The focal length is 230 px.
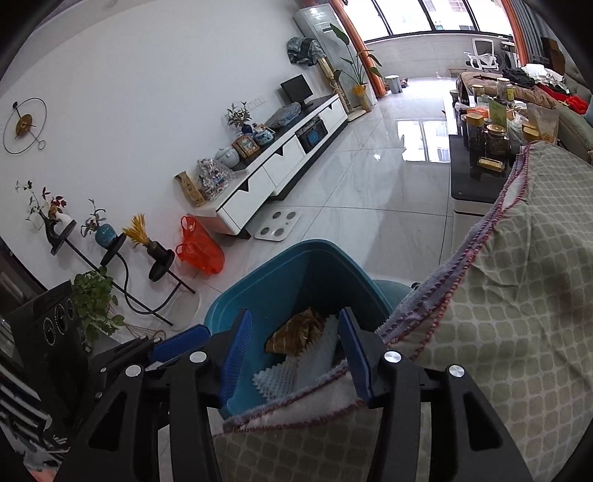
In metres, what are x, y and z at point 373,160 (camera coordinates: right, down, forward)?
(0.625, -0.744, 1.591)

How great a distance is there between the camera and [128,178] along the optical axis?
1.15 m

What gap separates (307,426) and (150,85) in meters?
1.96

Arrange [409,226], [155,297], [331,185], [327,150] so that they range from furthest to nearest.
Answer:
[327,150], [331,185], [155,297], [409,226]

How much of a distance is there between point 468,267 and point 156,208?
1.65 m

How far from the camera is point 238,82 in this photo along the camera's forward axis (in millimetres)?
1588

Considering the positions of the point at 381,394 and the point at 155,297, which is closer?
the point at 381,394

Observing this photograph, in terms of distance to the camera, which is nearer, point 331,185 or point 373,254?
point 373,254

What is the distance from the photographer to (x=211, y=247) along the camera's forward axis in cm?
152.2

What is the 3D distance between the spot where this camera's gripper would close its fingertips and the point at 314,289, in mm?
202

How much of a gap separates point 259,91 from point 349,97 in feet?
4.41

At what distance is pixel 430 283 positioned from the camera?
12.2 cm

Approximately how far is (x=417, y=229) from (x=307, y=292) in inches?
36.62

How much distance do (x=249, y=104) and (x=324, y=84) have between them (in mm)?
1361

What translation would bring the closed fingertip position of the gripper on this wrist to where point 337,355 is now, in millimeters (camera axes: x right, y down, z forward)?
(61, 101, 161)

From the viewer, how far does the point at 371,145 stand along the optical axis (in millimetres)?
1759

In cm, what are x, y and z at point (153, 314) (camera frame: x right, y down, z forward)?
(-99.6, 42.0, 136.6)

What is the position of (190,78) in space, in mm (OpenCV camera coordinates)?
(-823, -1423, 1267)

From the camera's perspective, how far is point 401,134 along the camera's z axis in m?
1.69

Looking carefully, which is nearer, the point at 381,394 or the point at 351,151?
the point at 381,394

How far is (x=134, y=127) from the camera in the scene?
1.08m

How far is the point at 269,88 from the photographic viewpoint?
184.6cm

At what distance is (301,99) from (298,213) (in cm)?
151.0

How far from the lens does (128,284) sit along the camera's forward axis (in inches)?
47.58

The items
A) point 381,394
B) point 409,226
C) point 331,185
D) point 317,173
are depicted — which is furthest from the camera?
point 317,173

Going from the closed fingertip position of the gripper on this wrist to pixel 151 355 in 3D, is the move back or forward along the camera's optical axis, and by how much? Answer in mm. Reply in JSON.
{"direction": "forward", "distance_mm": 20}

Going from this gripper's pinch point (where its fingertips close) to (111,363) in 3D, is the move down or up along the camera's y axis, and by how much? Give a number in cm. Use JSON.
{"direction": "down", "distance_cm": 5.2}
